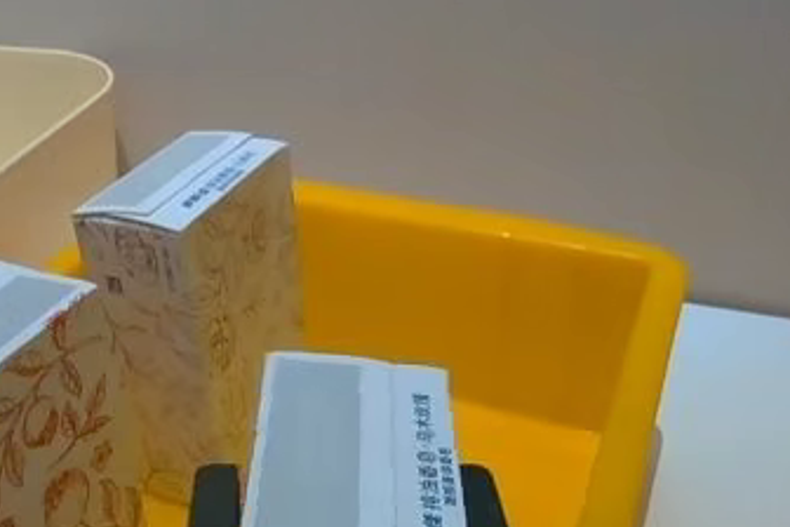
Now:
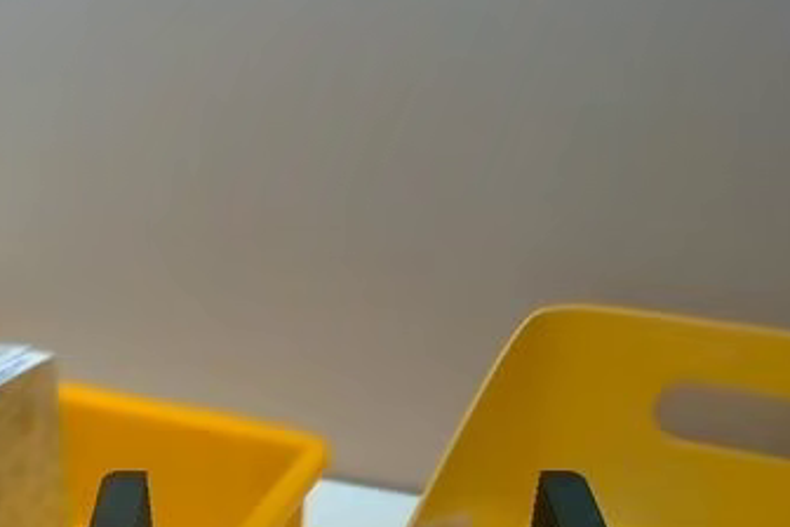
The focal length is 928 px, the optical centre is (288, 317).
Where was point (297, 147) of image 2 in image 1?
out of view
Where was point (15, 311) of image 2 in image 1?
[185, 83]
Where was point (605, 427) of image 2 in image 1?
out of view
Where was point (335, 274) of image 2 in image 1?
[642, 7]
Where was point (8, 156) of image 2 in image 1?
out of view
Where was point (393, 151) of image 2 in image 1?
out of view
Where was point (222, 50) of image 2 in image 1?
out of view
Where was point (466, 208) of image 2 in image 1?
out of view
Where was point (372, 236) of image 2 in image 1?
out of view
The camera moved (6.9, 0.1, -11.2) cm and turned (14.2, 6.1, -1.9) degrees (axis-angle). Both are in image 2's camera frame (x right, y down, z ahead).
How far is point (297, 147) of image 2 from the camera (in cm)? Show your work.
Same point in image 1: out of view, so can't triangulate
Estimated depth ≈ 45.6 cm
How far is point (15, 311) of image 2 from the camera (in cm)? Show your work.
Same point in image 1: (185, 83)
Lens distortion: small
Without the rotation = (185, 83) rotated by (-14.2, -6.1, 1.9) degrees = (92, 311)
Shift in x = 92 - 15 = 77 px
Pixels from centre = 92 - 288 = -196 px
Depth = (focal length * move right - pixels from centre * move ahead) / shift = (928 * 6.9 - (-196) * (-11.2)) / 77 = (6403.2 - 2195.2) / 77 = 4208 / 77 = 54.6 cm
